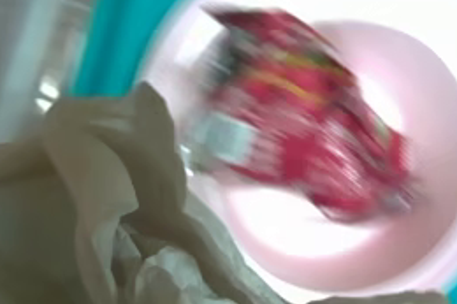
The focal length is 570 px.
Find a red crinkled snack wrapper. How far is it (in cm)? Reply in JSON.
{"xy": [289, 129], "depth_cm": 24.3}
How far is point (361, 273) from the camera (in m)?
0.279
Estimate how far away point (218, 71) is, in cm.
21.4
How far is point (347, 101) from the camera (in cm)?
23.5
